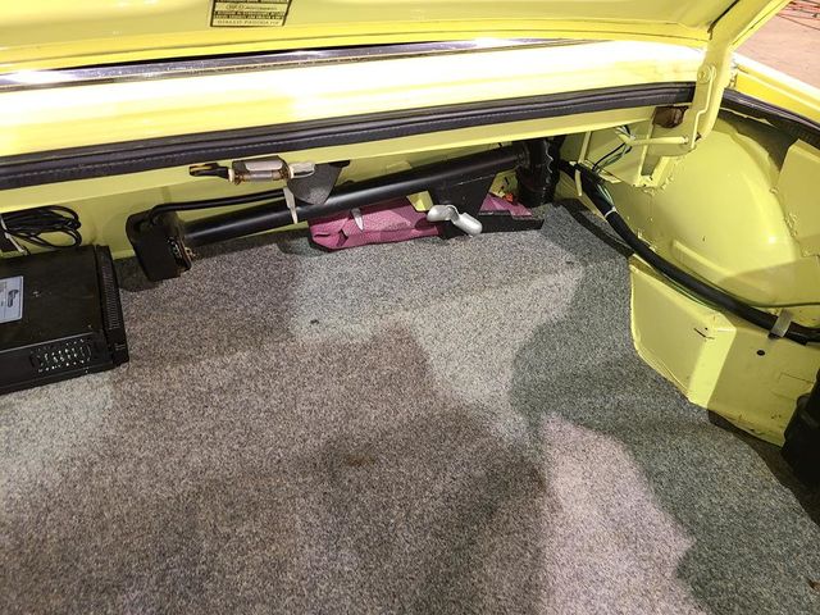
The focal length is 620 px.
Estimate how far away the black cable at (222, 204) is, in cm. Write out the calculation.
Endpoints: (148, 212), (283, 193)
Physical size: about 19.0 cm
Apparent size = sqrt((283 - 148)^2 + (212 - 193)^2) = 136 px
Depth = focal length * physical size / apparent size = 620 * 19.0 / 136 = 86.6 cm
